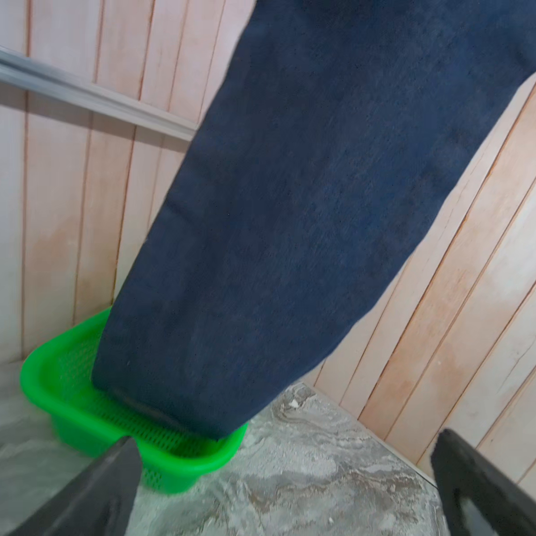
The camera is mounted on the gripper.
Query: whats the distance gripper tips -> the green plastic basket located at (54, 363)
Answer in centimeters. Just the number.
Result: 39.2
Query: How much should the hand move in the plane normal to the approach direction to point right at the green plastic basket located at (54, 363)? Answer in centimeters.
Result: 27.6 left, then 16.4 down
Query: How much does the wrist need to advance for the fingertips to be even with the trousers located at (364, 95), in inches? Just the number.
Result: 5.2
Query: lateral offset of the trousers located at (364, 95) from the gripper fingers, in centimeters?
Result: 4.7 right
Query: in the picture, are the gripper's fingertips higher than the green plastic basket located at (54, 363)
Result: no
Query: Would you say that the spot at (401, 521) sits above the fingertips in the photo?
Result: no
